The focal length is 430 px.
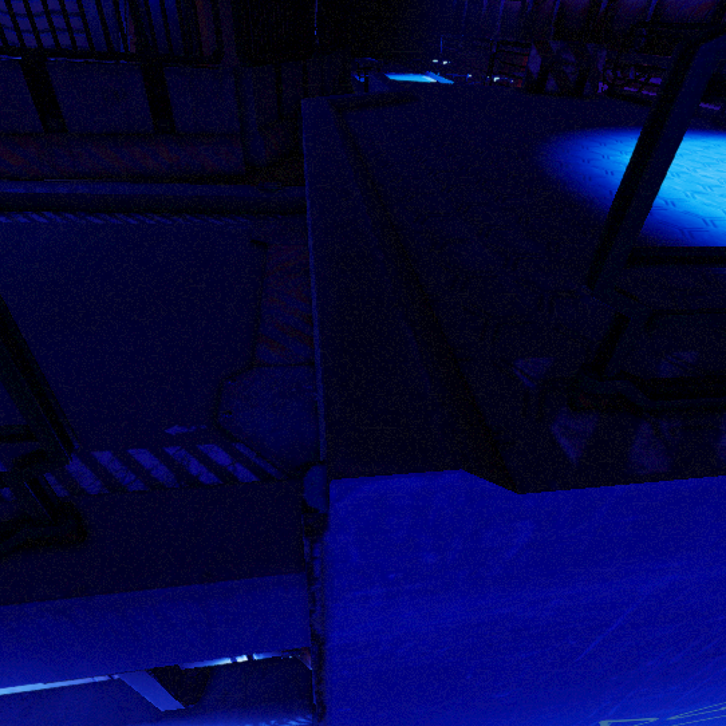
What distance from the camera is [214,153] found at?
4.70m

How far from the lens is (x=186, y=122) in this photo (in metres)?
4.52

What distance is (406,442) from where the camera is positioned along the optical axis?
1.08 metres

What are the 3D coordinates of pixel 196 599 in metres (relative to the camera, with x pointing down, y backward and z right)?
(0.79, -1.45, -0.55)

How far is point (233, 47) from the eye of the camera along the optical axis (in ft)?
28.0

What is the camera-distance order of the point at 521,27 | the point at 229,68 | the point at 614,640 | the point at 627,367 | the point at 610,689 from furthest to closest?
1. the point at 521,27
2. the point at 229,68
3. the point at 610,689
4. the point at 614,640
5. the point at 627,367

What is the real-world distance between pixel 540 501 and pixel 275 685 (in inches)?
127

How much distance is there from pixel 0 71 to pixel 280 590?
511cm

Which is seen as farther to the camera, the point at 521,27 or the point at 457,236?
the point at 521,27

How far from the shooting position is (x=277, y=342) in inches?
102

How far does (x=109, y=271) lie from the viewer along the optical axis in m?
3.24

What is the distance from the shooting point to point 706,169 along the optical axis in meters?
4.16

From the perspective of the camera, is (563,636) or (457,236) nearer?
(563,636)

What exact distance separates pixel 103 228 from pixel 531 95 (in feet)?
27.0

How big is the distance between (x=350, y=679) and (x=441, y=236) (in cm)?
223

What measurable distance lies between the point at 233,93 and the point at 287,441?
13.6ft

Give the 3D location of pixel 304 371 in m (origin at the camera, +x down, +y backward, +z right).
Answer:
(0.05, -2.39, -0.32)

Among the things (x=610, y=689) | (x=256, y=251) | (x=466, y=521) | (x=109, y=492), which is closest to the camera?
(x=466, y=521)

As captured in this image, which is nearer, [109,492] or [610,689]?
[109,492]

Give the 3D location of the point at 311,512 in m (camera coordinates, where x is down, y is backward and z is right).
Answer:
(0.36, -1.05, -0.12)

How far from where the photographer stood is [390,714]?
2.33 metres

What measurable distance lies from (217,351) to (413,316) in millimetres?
1427

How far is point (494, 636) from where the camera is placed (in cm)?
178
